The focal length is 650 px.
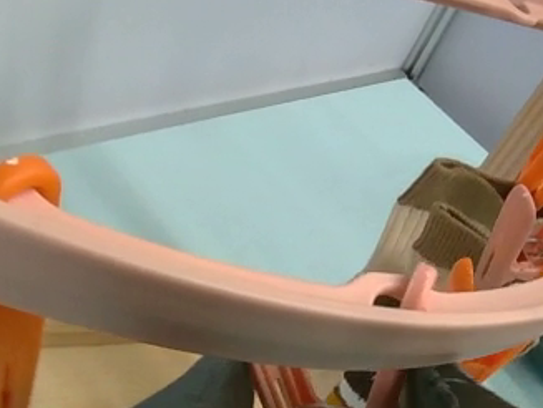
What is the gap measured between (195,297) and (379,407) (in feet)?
0.184

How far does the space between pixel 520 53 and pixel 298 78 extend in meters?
0.344

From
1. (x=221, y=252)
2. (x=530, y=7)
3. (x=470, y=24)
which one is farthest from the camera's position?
(x=470, y=24)

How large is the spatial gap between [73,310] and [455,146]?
92.3cm

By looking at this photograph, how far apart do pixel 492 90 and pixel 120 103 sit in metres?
0.588

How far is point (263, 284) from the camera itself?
90mm

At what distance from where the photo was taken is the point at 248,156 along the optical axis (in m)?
0.768

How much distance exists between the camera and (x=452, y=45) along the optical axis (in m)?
1.043

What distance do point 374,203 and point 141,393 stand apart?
1.281 feet

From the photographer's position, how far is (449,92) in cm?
106.7

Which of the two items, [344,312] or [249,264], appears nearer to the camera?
[344,312]

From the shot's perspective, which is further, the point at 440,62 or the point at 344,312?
the point at 440,62

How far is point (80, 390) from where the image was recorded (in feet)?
1.601

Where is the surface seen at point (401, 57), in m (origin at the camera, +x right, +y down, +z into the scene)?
(0.211, -0.237, 1.061)

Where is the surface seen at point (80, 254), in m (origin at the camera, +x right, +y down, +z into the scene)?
(-0.023, 0.006, 0.080)

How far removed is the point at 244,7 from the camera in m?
0.737

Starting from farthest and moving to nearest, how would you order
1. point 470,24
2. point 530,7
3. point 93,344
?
point 470,24 → point 93,344 → point 530,7

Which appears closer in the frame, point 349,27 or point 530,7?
point 530,7

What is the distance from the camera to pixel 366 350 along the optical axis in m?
0.100

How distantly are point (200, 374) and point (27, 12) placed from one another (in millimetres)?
534

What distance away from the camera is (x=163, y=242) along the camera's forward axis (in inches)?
24.75

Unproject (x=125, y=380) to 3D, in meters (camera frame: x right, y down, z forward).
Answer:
(-0.113, 0.138, 0.505)

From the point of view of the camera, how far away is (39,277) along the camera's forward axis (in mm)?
81
